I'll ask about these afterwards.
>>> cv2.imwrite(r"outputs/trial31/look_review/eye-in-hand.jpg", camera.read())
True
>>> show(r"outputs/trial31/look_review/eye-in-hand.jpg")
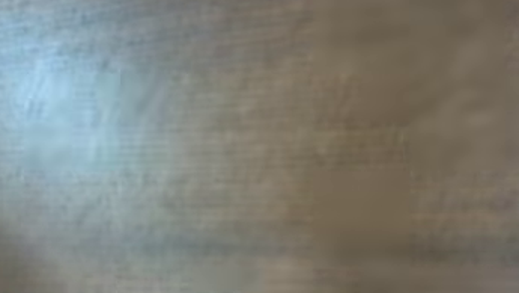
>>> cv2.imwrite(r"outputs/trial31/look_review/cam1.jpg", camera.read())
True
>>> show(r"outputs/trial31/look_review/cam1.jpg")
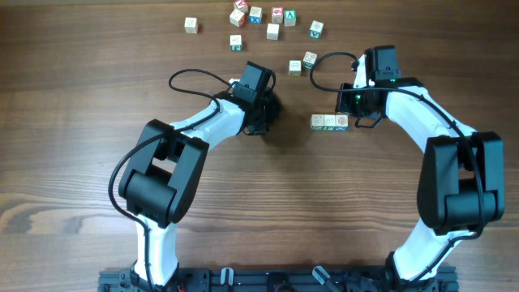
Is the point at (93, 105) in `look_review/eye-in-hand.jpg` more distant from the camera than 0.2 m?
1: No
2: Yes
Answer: 1
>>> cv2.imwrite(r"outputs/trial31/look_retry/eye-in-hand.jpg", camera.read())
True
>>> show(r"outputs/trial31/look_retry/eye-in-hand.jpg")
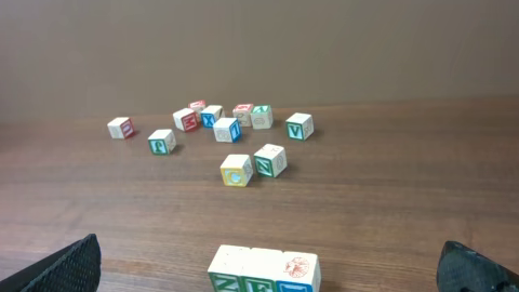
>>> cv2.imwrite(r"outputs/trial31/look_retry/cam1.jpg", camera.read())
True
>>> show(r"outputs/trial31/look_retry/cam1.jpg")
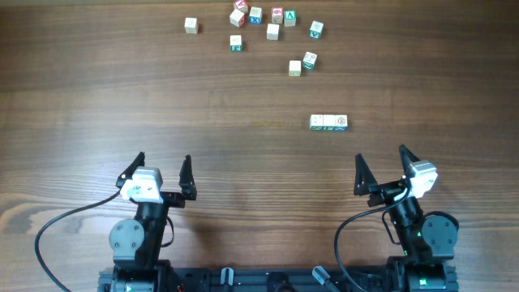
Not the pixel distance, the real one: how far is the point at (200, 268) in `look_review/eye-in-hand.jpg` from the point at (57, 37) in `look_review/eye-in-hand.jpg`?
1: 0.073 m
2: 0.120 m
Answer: 1
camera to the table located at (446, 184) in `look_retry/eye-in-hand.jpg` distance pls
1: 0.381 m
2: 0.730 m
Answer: 1
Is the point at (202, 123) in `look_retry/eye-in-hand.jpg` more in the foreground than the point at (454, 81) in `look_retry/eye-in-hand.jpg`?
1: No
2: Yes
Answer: 1
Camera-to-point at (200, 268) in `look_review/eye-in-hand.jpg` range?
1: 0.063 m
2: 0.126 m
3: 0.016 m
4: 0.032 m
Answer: 2
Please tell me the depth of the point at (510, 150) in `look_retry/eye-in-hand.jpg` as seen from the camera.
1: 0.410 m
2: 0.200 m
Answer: 1
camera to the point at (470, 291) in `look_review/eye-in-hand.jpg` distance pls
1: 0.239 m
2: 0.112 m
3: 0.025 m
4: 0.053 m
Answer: 2
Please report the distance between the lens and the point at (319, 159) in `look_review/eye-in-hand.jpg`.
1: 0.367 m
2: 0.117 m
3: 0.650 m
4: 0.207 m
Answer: 2
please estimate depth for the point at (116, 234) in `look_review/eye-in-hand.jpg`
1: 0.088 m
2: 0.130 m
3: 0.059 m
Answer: 2
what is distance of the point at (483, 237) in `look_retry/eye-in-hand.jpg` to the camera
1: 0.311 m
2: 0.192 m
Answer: 1
